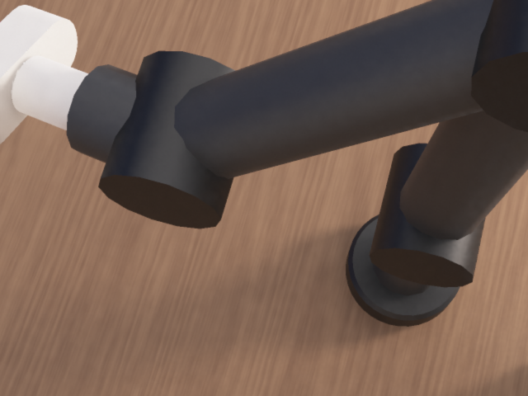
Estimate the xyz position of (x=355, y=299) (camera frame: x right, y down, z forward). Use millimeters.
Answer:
(90, 100, 913)

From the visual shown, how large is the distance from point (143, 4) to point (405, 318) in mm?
450

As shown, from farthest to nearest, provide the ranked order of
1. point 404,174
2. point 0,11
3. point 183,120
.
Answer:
1. point 0,11
2. point 404,174
3. point 183,120

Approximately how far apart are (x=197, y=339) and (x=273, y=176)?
0.185 meters

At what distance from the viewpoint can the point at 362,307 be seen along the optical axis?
2.981ft

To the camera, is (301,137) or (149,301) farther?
(149,301)

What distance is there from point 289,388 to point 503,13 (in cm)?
52.8

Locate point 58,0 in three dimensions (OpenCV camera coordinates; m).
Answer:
(-0.228, -0.219, 1.033)

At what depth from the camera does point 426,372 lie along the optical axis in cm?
89.7

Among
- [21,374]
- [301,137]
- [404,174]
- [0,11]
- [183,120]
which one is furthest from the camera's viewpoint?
[0,11]

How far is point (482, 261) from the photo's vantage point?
3.068ft

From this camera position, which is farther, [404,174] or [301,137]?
[404,174]

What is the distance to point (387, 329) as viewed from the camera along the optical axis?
35.85 inches

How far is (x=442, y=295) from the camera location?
887 mm

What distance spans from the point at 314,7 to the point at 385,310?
35.7cm

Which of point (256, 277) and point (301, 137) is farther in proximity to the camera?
point (256, 277)

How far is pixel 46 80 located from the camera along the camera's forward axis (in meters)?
0.646

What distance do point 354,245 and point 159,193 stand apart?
13.53 inches

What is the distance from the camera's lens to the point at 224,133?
1.872 ft

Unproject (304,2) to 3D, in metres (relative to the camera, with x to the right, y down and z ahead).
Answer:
(0.044, -0.218, 1.036)

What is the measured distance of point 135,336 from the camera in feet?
2.971

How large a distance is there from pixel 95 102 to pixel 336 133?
17.7 centimetres

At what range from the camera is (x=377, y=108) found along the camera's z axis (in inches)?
20.12
